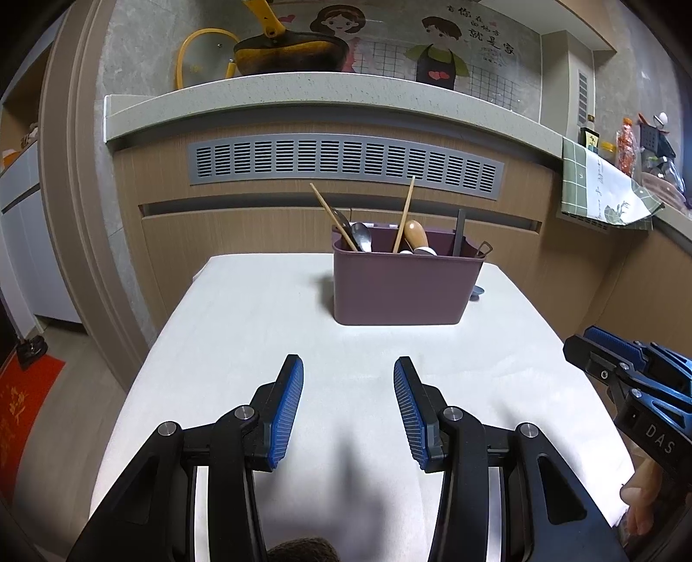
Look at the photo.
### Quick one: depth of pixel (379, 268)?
0.288 metres

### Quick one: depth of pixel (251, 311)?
0.346 metres

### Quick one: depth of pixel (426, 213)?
0.479 metres

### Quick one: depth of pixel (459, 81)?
0.728 metres

